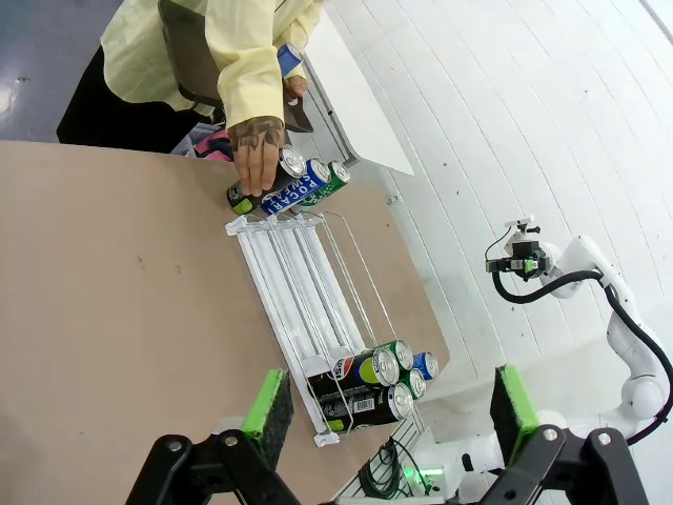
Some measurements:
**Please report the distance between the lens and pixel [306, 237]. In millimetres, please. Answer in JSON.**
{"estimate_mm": 735}

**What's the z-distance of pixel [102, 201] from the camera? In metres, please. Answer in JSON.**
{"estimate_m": 0.416}

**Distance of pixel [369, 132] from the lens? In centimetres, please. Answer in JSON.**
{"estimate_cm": 138.8}

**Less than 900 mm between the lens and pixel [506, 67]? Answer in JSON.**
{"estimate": false}

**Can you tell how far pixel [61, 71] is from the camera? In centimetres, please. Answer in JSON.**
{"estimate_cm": 127.5}

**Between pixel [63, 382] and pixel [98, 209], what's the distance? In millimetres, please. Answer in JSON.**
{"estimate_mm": 214}

